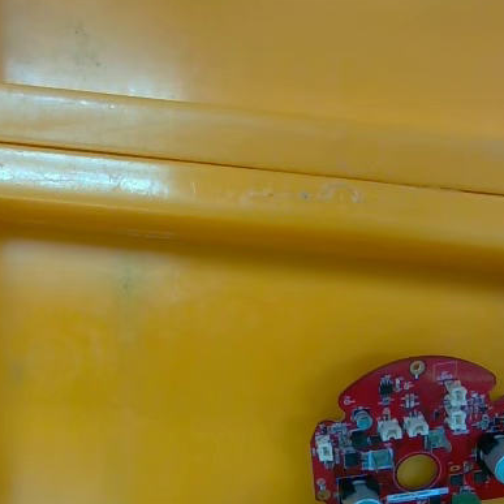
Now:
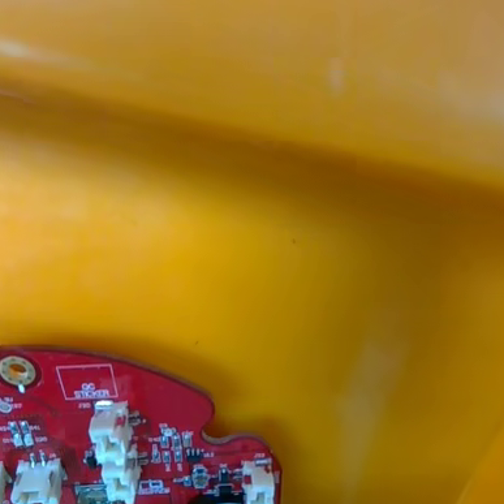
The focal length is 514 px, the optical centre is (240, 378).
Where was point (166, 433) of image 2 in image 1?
[473, 396]
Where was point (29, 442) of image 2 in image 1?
[412, 405]
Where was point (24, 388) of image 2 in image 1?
[417, 376]
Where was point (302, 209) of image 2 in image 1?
out of view
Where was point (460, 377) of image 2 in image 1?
out of view
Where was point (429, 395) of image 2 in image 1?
out of view
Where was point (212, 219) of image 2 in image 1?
[483, 301]
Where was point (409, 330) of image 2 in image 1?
out of view
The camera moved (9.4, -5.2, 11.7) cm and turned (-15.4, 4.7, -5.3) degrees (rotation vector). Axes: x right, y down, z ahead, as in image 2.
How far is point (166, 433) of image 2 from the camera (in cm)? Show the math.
Match in image 1: (473, 396)
Lens distortion: small
Without the rotation = (473, 396) rotated by (15.4, -4.7, 5.3) degrees = (432, 277)
Disparity in x = 432 - 166 = 266 px
Pixels from centre = 432 - 240 = 192 px
Depth = (focal length * move right - pixels from centre * move ahead) / disparity = (514 * 9.4 - 192 * 11.7) / 266 = (4831.6 - 2246.4) / 266 = 2585.2 / 266 = 9.7 cm
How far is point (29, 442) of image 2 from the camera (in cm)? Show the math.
Match in image 1: (412, 405)
Lens distortion: small
Without the rotation = (412, 405) rotated by (15.4, -4.7, 5.3) degrees = (372, 280)
Disparity in x = 372 - 29 = 343 px
Pixels from centre = 372 - 240 = 132 px
Depth = (focal length * move right - pixels from centre * move ahead) / disparity = (514 * 9.4 - 132 * 11.7) / 343 = (4831.6 - 1544.4) / 343 = 3287.2 / 343 = 9.6 cm
